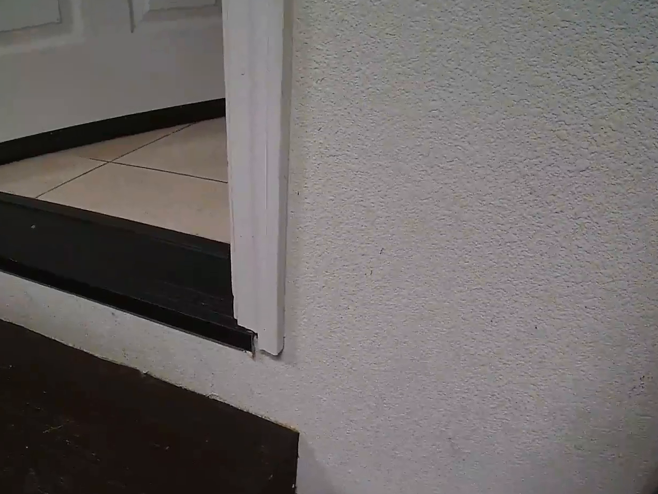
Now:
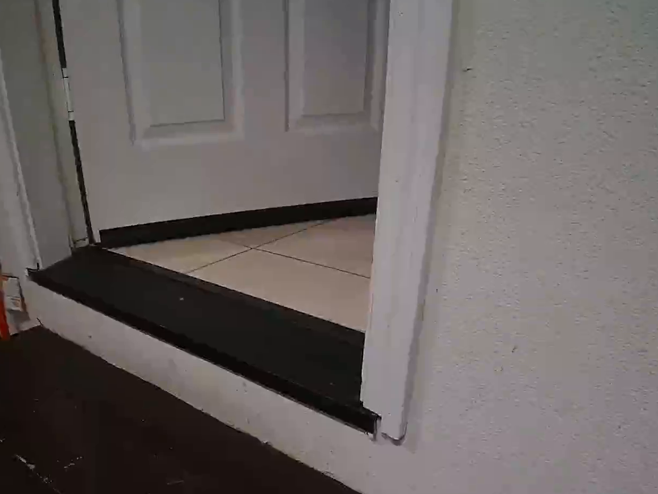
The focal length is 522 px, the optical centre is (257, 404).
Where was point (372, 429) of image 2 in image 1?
[250, 347]
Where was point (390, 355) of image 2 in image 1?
[258, 270]
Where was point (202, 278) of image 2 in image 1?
[52, 201]
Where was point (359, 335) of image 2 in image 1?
[225, 247]
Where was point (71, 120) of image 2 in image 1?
out of view
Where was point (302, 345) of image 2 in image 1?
[169, 265]
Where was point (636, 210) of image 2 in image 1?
[497, 92]
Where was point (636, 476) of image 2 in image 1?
[510, 368]
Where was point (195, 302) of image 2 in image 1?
[49, 228]
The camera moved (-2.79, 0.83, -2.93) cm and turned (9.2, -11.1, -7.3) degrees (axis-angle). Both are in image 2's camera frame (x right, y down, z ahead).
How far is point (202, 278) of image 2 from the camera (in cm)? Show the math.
Match in image 1: (52, 201)
Lens distortion: too large to triangulate
Estimated depth ≈ 97.1 cm
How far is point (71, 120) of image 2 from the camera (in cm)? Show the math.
Match in image 1: out of view, so can't triangulate
Estimated depth ≈ 97.6 cm
